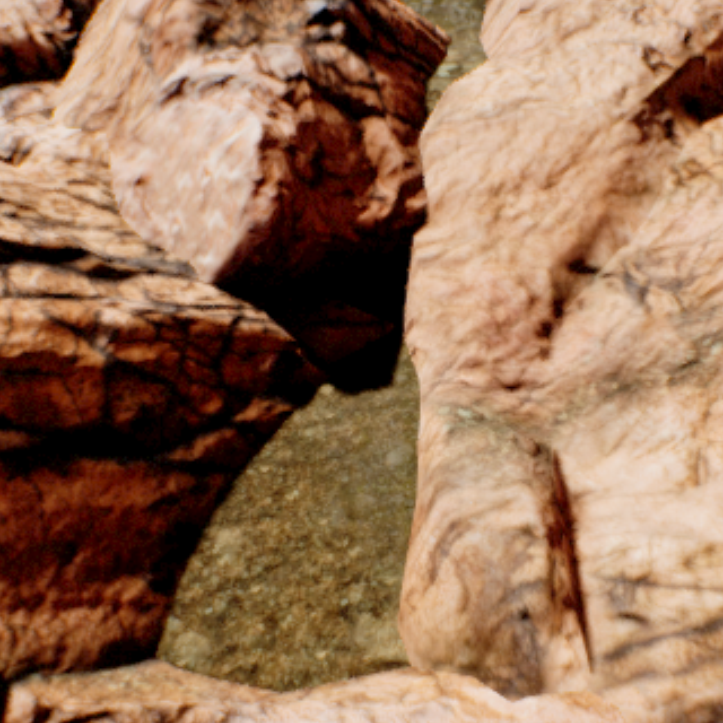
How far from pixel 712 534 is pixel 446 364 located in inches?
310

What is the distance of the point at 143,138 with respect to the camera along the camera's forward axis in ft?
75.9

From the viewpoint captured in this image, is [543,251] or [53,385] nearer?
[53,385]

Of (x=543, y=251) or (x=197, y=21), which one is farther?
(x=197, y=21)

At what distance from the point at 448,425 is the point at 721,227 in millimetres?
8903

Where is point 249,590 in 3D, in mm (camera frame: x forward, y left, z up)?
(16889, 2458, -5286)

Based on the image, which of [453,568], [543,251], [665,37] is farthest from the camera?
[665,37]

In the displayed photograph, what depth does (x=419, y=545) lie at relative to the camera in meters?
16.1

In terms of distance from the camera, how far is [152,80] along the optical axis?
23.7 metres

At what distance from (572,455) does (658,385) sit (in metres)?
2.65

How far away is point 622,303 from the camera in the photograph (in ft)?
60.1

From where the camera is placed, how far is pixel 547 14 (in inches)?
964

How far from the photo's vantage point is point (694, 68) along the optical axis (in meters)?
21.1

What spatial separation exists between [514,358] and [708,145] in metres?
8.89

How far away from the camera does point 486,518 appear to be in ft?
49.1

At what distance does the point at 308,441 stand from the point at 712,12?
18001 mm

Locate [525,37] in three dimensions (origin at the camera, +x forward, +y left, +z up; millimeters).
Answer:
(24778, -5804, 11213)

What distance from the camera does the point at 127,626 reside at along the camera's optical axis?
53.7 feet

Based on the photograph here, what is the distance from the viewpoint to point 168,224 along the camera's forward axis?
72.5 ft

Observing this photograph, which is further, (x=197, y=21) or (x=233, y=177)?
(x=197, y=21)

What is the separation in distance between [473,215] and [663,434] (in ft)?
27.3

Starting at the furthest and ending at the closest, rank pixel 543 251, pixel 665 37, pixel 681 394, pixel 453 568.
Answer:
pixel 665 37
pixel 543 251
pixel 681 394
pixel 453 568

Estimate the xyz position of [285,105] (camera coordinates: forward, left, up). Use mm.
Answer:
(21080, 2008, 7276)
